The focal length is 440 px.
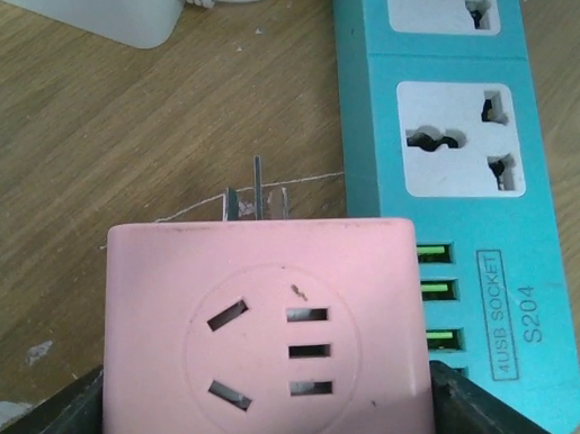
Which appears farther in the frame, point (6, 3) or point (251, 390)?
point (6, 3)

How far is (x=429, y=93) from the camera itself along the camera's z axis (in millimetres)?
126

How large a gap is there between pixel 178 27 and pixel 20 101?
59 millimetres

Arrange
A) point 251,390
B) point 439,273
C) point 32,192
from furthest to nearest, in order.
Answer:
point 32,192 → point 439,273 → point 251,390

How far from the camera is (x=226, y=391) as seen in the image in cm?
7.3

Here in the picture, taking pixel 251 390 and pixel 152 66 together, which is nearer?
pixel 251 390

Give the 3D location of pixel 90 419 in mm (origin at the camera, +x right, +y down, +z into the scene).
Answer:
(-35, 36, 74)

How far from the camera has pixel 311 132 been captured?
0.498 ft

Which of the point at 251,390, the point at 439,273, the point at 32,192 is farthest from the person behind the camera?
the point at 32,192

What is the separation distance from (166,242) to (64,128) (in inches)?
3.47

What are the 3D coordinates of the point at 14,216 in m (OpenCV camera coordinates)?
(-0.086, 0.000, 0.132)

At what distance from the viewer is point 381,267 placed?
82 mm

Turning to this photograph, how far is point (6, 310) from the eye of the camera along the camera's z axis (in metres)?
0.125

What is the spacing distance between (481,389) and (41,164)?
13.7 centimetres

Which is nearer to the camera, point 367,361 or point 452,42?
point 367,361

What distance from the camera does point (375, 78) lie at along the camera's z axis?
0.410 ft

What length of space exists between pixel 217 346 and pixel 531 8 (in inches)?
7.01

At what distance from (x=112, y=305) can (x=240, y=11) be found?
0.406 feet

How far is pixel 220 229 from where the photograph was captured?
80 mm

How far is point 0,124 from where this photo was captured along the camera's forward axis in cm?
13.9

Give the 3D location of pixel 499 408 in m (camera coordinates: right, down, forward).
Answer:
(0.034, 0.031, 0.071)

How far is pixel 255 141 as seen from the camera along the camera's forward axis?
14.9 centimetres

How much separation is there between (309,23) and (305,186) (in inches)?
2.44
